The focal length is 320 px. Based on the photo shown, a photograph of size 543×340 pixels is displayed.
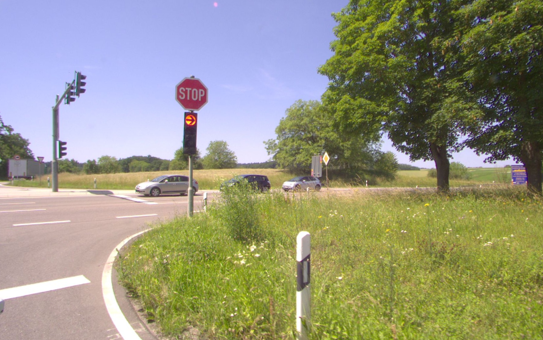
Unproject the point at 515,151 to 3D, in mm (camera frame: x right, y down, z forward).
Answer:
(12484, -897, 15783)

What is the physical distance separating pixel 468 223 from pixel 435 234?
169cm

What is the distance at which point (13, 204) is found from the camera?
51.5 ft

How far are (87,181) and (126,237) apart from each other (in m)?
31.1

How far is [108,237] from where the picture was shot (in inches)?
327

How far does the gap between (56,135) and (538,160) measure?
2746 cm

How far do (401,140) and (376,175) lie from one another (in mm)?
44997

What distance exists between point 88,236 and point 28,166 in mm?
62291

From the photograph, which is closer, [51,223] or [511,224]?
[511,224]

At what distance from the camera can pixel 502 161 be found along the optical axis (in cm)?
1381

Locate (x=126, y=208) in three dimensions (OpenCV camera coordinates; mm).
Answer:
(-6627, 1708, 15203)

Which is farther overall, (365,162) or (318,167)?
(365,162)

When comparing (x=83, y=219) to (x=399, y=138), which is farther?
(x=399, y=138)

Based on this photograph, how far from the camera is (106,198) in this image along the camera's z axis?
65.4 ft

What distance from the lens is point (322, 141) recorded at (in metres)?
51.6

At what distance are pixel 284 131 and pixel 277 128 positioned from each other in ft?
4.46

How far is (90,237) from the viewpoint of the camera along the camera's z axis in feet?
27.6

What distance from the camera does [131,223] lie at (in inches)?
433

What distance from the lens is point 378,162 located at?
190 feet

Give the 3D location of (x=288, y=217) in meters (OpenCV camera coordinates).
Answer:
(0.42, 1.12, 7.92)

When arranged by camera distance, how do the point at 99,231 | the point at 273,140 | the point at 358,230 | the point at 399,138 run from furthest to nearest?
the point at 273,140 > the point at 399,138 > the point at 99,231 > the point at 358,230

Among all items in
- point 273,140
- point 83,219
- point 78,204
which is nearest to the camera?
point 83,219

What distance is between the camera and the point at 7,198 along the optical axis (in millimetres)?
18647
